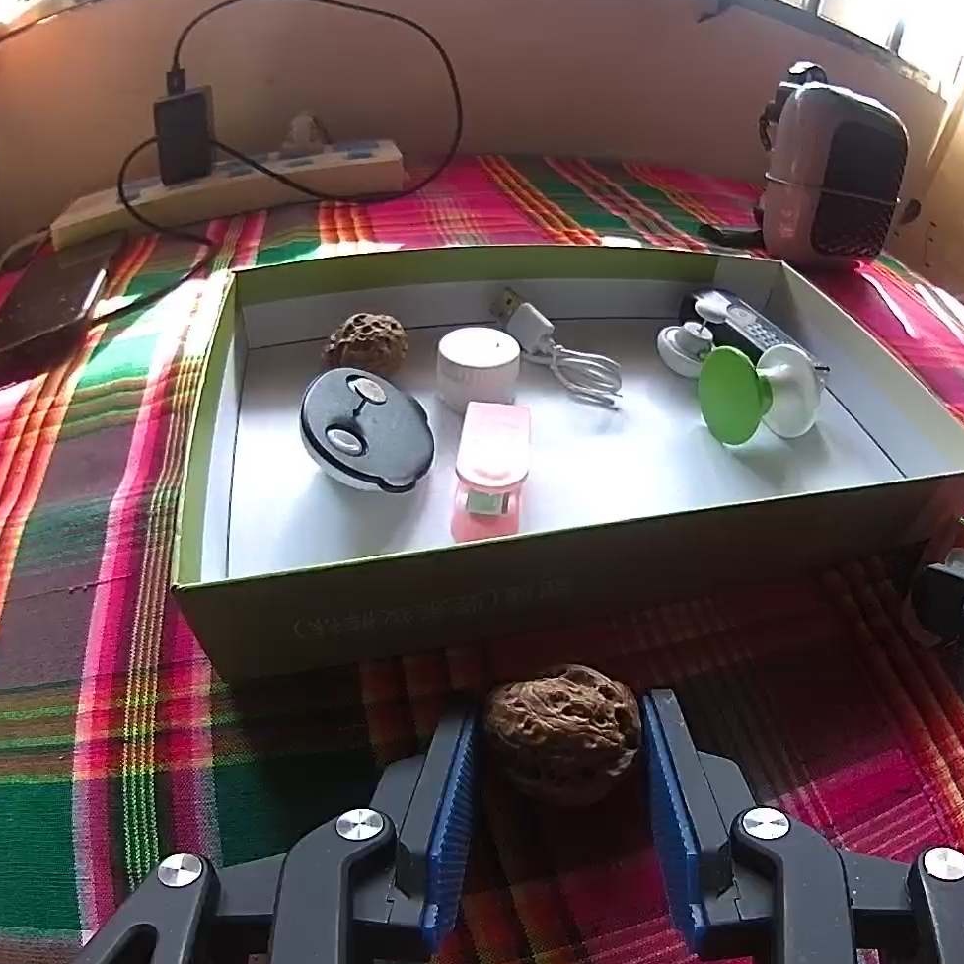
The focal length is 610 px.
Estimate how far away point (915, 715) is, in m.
0.144
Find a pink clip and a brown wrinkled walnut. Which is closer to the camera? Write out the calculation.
Pink clip: pixel (495, 436), depth: about 15.2 cm
Brown wrinkled walnut: pixel (560, 730), depth: about 10.2 cm
Depths: 10.2 < 15.2
Closer to the camera: brown wrinkled walnut
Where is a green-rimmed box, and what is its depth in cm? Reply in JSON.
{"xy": [594, 548], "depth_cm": 12.5}
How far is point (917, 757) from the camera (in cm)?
13.6
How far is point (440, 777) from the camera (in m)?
0.091
